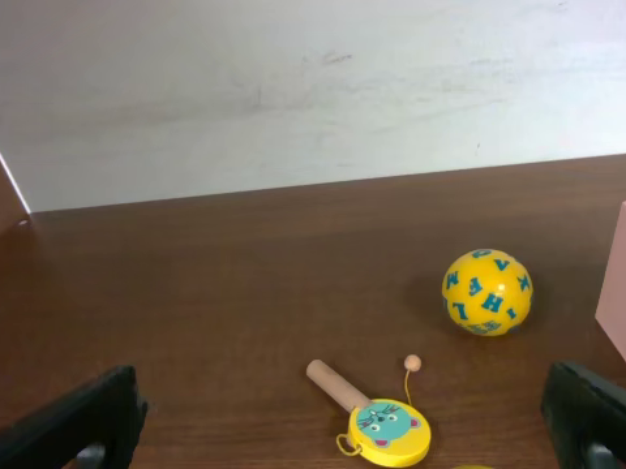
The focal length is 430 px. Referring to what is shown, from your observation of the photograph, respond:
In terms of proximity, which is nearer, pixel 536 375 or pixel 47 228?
pixel 536 375

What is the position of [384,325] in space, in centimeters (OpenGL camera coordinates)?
(6.2, -7.8, -36.0)

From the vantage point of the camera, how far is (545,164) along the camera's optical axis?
58.5 cm

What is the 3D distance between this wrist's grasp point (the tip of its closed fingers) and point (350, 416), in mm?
189

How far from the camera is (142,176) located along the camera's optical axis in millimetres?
677

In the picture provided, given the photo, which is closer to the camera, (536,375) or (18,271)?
(536,375)

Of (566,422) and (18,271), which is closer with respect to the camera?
(566,422)

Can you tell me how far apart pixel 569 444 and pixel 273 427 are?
9.58 inches

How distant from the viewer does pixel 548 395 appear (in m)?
0.090

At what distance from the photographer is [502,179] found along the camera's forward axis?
56.6cm

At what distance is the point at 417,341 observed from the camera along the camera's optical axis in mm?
337

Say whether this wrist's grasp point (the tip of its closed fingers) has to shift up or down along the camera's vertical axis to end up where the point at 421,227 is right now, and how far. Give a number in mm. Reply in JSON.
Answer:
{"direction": "up", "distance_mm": 42}

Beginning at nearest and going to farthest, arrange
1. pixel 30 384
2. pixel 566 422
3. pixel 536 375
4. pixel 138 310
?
pixel 566 422 < pixel 536 375 < pixel 30 384 < pixel 138 310

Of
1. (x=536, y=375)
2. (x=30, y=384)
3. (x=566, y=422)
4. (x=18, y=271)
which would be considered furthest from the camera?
(x=18, y=271)

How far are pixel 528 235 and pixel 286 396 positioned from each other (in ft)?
1.006

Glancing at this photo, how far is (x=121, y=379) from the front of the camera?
9.1 centimetres

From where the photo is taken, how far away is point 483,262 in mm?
313

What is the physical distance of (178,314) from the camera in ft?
1.396

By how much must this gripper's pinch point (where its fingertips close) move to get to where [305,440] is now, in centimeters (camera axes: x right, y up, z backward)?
(-1.1, -10.3, -18.6)

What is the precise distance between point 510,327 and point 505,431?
0.082 metres

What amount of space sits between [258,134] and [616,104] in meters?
0.505

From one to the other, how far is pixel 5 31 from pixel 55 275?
347mm

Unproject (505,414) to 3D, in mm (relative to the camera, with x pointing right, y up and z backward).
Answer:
(126, -119, -267)

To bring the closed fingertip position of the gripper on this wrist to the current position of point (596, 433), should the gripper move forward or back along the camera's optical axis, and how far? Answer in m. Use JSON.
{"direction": "back", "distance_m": 0.022}

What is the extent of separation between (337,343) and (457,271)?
0.376 feet

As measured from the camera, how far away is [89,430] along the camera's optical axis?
0.080 metres

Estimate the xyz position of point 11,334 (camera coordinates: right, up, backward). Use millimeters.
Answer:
(-300, -100, -444)
